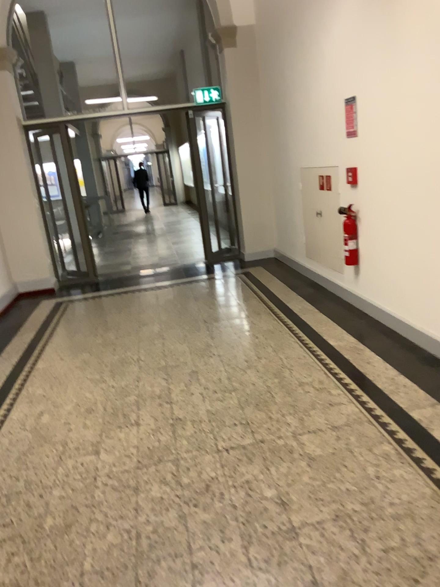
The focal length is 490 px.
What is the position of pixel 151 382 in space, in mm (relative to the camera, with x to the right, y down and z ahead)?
(-472, 618, 3297)

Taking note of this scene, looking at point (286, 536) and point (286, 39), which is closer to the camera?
point (286, 536)

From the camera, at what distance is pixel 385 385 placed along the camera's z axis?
2.86 metres

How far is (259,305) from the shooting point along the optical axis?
4.78m

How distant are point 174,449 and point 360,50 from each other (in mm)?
3029

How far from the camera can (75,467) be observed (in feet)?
7.98

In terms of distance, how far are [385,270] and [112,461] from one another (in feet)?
8.03

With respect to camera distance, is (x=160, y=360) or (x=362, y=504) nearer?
(x=362, y=504)

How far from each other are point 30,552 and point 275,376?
5.71 ft

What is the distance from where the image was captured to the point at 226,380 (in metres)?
3.19

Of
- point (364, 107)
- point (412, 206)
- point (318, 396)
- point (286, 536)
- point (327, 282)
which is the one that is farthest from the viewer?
point (327, 282)

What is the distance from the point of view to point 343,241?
4391mm

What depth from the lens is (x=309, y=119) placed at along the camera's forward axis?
15.5 ft

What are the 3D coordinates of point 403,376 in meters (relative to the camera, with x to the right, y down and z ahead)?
(1.11, 0.51, 2.94)

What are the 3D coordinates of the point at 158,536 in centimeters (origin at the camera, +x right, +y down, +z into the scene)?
(-25, 96, 191)

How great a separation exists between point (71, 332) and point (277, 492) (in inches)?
122

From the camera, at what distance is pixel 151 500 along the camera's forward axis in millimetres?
2129

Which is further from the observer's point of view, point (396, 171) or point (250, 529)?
point (396, 171)

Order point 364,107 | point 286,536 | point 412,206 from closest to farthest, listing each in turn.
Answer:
1. point 286,536
2. point 412,206
3. point 364,107

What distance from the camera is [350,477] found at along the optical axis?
6.91 ft

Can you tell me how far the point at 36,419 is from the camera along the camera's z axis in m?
3.00

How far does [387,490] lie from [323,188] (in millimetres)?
3245

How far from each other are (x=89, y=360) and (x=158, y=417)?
4.13 ft
